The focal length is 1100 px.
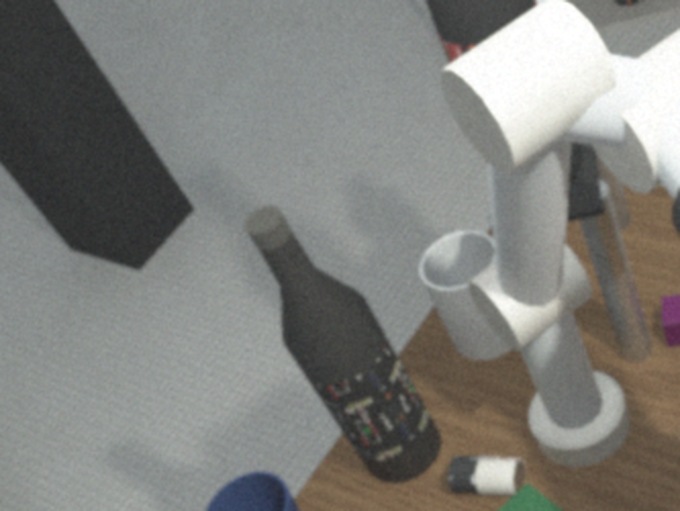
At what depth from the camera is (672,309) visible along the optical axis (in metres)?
0.972

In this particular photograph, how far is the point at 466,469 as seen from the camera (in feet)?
3.087

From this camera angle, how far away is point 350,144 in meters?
2.645

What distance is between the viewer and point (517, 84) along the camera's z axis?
57.3cm

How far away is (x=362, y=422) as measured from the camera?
0.939 m

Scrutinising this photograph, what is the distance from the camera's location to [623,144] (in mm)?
614

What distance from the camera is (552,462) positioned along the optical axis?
3.113ft

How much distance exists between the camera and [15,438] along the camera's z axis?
2.362 metres
